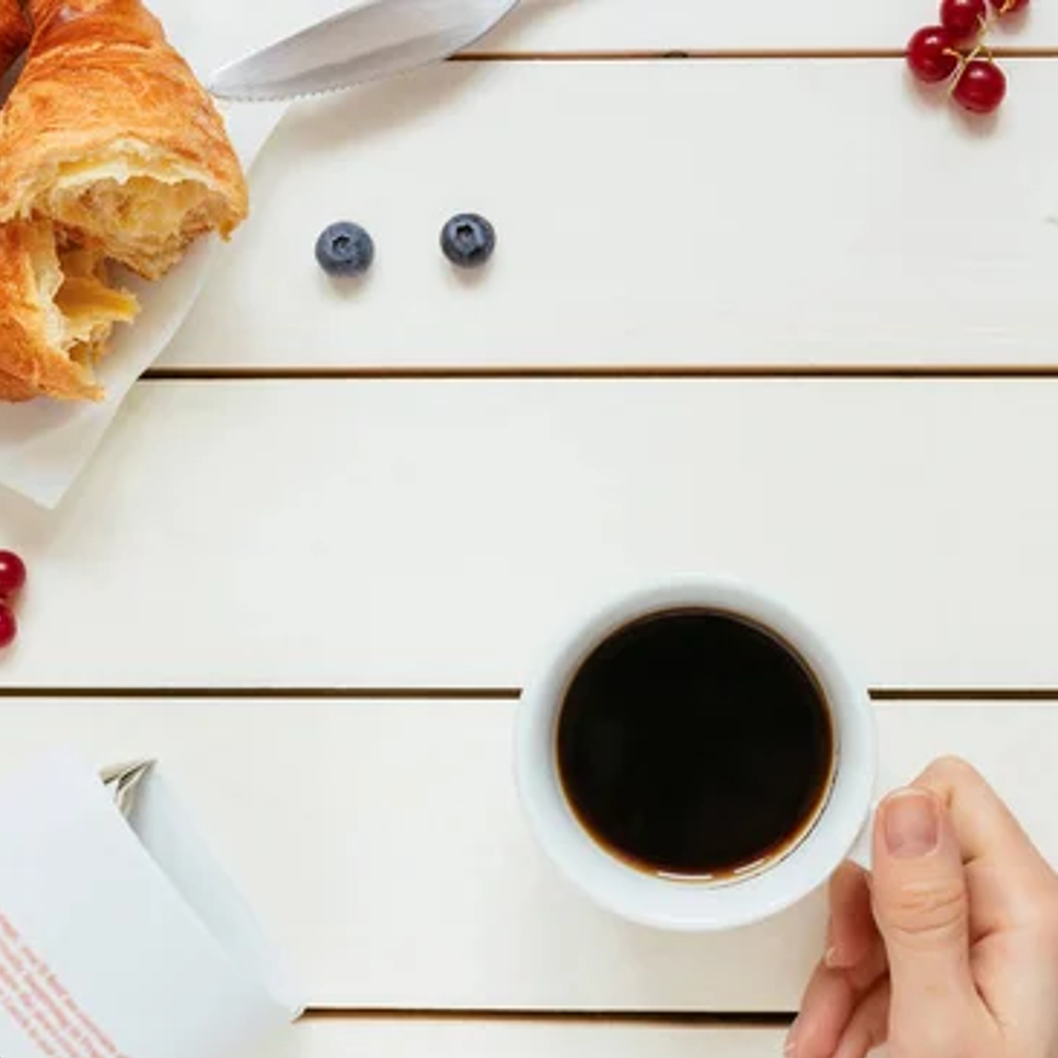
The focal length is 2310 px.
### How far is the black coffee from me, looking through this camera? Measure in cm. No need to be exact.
55 centimeters.

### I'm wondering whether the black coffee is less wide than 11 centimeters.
Yes.

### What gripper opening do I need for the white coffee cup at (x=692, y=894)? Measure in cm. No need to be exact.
8 centimeters.

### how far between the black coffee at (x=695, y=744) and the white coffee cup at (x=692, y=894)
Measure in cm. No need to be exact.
4 centimeters.

